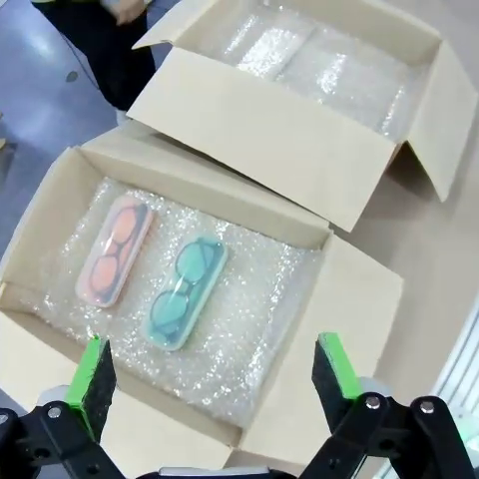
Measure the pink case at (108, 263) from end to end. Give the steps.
True span ~ 17.0 cm
Edge pixels: (90, 303), (138, 199)
Span in the image = sqrt((138 - 90)**2 + (303 - 199)**2) = 115 px
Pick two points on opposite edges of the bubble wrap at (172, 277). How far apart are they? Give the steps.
True span ~ 24.3 cm
Edge pixels: (130, 371), (202, 213)
Span in the image = sqrt((202 - 130)**2 + (371 - 213)**2) = 174 px
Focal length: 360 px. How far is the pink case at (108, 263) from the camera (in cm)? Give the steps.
Depth = focal length * true span / span in the image = 360 * 17.0 / 115 = 53.2 cm
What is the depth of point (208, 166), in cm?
45.7
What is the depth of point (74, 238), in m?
0.540
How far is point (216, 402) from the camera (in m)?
0.430
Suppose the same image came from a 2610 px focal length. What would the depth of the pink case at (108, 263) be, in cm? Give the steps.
Depth = focal length * true span / span in the image = 2610 * 17.0 / 115 = 385.8 cm
